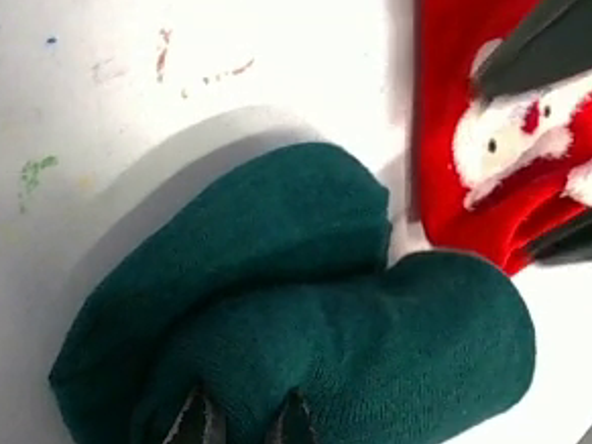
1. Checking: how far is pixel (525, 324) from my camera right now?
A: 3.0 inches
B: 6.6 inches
B
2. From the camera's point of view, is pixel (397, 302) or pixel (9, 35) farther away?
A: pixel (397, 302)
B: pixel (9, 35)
A
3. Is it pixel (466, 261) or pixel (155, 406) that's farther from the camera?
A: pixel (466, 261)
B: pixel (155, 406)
A
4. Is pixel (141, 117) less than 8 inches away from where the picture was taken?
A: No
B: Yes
B
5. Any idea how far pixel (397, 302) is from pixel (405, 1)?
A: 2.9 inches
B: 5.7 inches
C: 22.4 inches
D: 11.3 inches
A
